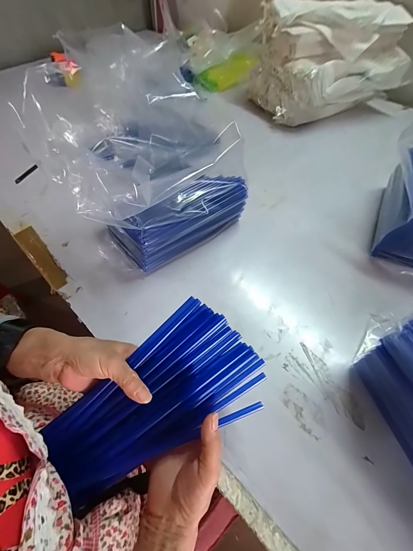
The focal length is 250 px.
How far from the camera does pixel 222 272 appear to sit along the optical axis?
48.9 cm

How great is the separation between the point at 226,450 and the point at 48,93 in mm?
1322

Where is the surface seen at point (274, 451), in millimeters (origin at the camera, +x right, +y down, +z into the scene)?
(88, 234, 351)

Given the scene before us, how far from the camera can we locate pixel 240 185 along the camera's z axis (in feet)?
1.682

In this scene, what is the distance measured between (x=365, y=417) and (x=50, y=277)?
0.567 metres

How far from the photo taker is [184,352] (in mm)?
309

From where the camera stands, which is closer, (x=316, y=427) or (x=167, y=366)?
(x=167, y=366)

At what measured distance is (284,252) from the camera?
0.530 metres

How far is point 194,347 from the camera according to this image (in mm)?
312

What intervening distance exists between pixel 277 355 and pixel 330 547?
0.211 meters

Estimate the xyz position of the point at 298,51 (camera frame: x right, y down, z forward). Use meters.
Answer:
(0.259, -0.639, 0.726)

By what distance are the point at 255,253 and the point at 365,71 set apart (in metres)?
0.674

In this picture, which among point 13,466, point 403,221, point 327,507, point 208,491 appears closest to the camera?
point 13,466

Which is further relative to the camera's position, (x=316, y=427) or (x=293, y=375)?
(x=293, y=375)

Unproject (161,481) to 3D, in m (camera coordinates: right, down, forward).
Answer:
(-0.049, 0.218, 0.273)

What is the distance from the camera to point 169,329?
1.032ft

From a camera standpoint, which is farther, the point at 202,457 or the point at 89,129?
the point at 89,129

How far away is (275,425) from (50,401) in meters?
0.323

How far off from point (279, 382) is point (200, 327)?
17.0cm

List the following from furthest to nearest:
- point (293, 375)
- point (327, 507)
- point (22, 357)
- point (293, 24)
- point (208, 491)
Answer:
point (293, 24) → point (293, 375) → point (327, 507) → point (22, 357) → point (208, 491)

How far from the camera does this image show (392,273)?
50.9 cm

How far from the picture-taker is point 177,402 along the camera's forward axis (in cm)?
29.6

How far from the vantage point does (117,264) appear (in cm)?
49.5
